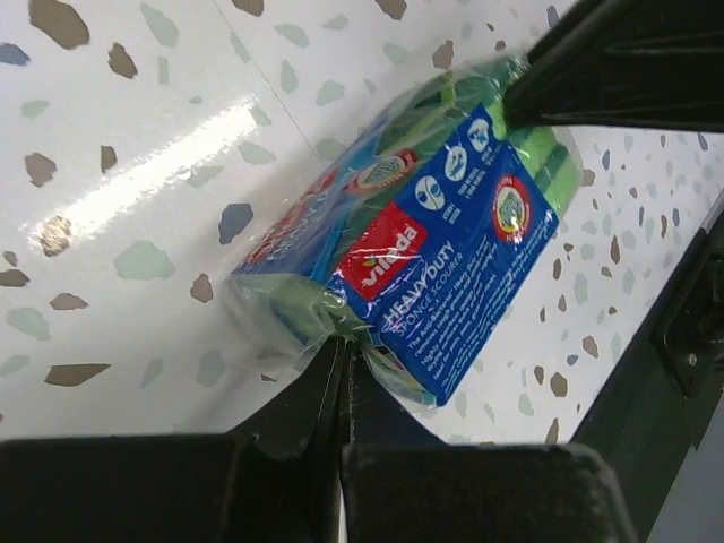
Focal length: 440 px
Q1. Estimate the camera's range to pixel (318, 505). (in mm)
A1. Estimated at 61 mm.

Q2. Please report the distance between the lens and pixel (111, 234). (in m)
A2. Roughly 0.16 m from the viewpoint.

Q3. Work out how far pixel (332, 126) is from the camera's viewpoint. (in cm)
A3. Looks like 20 cm.

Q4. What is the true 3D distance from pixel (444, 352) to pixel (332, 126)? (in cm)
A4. I get 12 cm.

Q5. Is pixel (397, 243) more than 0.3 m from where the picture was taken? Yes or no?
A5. No.

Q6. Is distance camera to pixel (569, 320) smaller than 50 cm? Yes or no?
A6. Yes.

